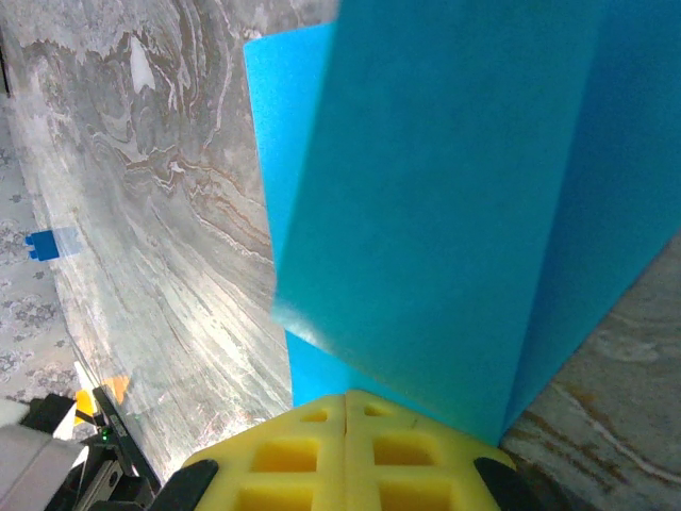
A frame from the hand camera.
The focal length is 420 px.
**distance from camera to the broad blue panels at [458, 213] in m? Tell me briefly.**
0.060 m.

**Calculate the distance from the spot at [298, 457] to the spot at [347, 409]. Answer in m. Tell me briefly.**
It comes to 0.013 m.

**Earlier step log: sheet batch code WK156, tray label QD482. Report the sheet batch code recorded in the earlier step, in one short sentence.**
The sheet batch code was WK156.

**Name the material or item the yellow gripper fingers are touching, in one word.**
Paper

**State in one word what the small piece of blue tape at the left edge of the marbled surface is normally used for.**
Sticking

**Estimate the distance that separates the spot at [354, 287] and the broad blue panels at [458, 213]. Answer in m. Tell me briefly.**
The distance is about 0.028 m.

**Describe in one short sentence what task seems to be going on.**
The gripper seems to be folding or handling a blue sheet on a marbled surface.

